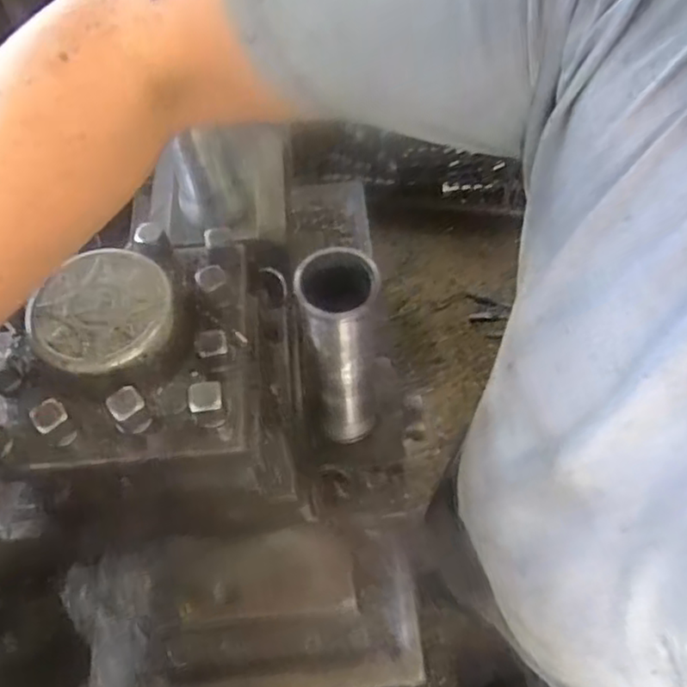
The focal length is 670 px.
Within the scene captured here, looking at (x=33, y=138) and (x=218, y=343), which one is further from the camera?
(x=218, y=343)

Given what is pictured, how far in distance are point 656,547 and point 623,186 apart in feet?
0.503

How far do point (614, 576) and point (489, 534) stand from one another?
0.100 m

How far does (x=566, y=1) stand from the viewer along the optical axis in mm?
220

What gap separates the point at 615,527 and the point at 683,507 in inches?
1.98

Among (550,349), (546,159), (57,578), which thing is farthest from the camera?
(57,578)

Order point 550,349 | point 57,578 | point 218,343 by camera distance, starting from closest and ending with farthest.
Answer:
point 550,349, point 218,343, point 57,578

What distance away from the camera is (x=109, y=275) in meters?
0.397

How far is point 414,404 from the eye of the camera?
58.2 centimetres

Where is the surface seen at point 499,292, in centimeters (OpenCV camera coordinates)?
(38.6, -12.6, 166.2)

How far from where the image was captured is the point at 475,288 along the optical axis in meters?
1.680

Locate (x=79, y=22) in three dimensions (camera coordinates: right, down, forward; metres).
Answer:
(-0.110, -0.134, 0.281)

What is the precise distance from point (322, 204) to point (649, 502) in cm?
50.9

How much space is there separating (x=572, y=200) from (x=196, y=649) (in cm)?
41.9

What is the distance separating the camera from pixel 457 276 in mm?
1695

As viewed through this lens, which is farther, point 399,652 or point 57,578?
point 57,578

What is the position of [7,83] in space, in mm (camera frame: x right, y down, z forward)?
(-139, -107, 278)

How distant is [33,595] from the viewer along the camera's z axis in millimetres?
628

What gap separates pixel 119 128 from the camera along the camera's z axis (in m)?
0.294

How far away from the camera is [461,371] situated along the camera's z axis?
5.092 feet

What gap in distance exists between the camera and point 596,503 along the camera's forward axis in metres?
0.311

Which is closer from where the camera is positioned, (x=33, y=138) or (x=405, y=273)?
(x=33, y=138)

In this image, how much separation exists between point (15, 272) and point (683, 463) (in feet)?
0.984
